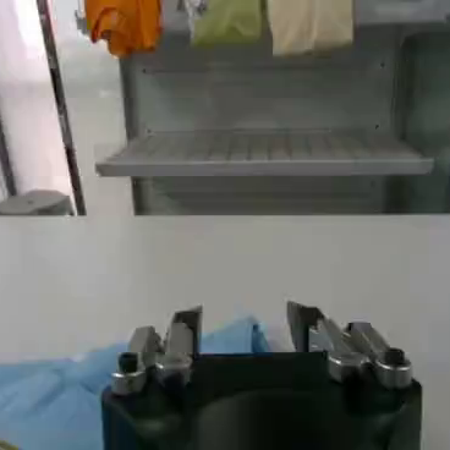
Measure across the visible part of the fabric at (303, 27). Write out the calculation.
Actual size ~ 18.9 cm
Edge pixels: (270, 27), (352, 27)
Apparent size = 352 - 270 = 82 px
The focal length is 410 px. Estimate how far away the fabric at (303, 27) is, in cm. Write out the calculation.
Distance from the camera = focal length * actual size / apparent size = 410 * 18.9 / 82 = 94.5 cm
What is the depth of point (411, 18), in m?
0.933
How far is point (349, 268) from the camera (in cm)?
42.8
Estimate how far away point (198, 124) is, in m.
1.419
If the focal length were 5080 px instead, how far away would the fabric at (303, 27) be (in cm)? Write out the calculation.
Distance from the camera = focal length * actual size / apparent size = 5080 * 18.9 / 82 = 1170.9 cm
